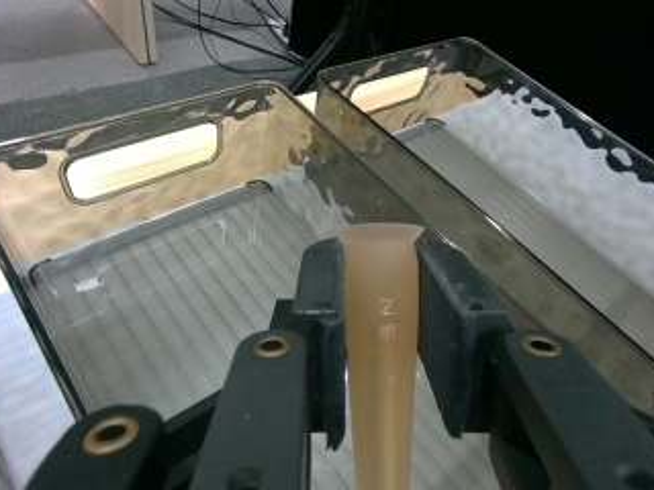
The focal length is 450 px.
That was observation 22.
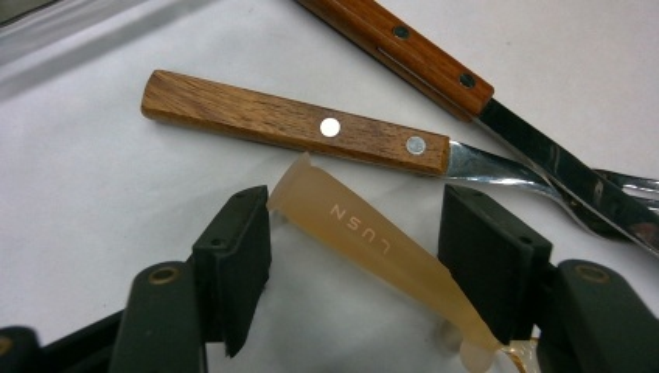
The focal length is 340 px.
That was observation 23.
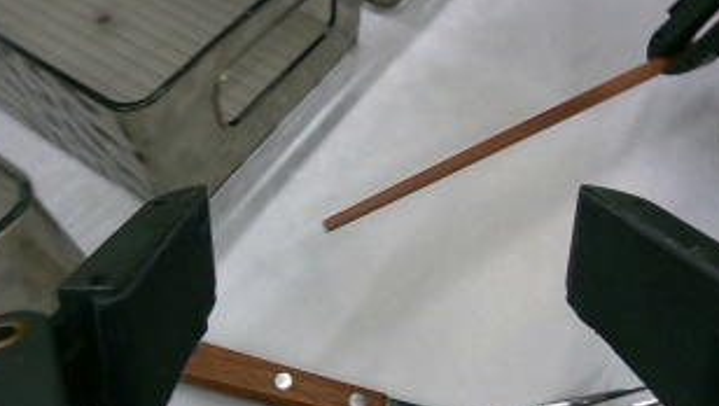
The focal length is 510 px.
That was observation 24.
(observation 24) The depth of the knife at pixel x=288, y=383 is 18 centimetres.
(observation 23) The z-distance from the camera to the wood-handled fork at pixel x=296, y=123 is 10 centimetres.
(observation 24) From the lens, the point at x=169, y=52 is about 27 centimetres away.
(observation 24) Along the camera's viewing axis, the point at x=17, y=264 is 14 centimetres out.
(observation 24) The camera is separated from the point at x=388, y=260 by 22 centimetres.
